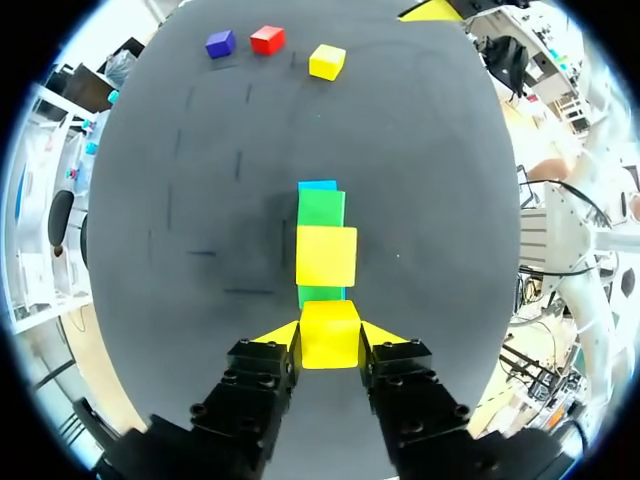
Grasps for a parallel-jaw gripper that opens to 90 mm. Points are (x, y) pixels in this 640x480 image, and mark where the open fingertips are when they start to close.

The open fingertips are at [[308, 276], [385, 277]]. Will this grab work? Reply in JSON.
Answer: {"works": false, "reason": "finger_hits_object"}

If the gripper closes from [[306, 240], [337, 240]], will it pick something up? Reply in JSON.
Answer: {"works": false, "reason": "too_narrow"}

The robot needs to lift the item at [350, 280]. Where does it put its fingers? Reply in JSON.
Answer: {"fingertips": [[282, 251], [362, 251]]}

